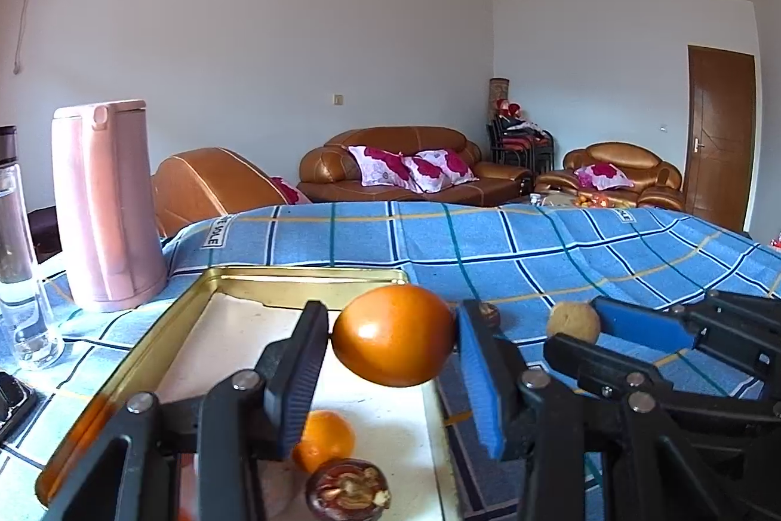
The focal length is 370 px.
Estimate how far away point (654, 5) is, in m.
2.876
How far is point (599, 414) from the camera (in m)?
0.066
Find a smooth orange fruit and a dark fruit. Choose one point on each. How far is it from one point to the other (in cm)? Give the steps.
Smooth orange fruit: at (393, 336), depth ≈ 10.4 cm
Dark fruit: at (346, 492), depth ≈ 13.1 cm
Gap across the image ≈ 9.2 cm
Depth gap = 13.1 − 10.4 = 2.7 cm
Distance = √(gap across the image² + depth gap²) = √(9.2² + 2.7²) = 9.6 cm
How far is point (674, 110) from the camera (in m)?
3.041
